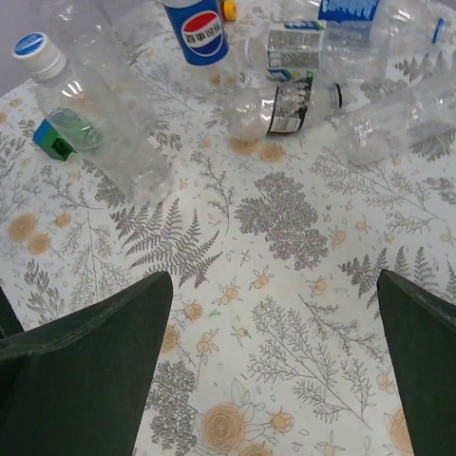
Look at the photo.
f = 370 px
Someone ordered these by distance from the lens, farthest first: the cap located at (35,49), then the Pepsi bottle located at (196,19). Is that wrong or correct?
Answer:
wrong
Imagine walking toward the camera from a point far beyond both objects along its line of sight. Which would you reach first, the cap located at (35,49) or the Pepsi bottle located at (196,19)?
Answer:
the Pepsi bottle
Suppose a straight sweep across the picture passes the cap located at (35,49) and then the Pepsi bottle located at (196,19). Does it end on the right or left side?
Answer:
right
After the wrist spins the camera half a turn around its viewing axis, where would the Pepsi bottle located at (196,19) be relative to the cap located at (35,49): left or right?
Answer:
left
